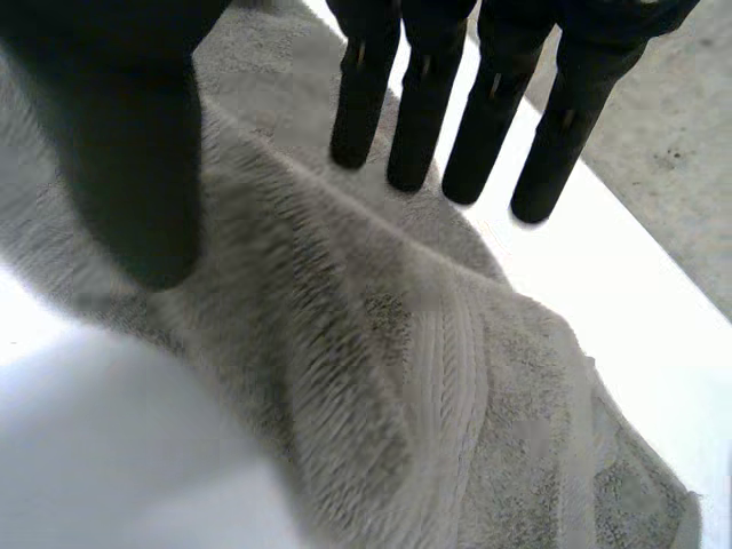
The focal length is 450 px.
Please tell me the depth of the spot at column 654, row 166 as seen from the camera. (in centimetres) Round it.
Roughly 54 cm
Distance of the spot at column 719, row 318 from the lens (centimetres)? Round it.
Roughly 52 cm
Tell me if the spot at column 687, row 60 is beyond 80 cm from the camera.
No
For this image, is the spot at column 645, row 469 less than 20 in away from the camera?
Yes
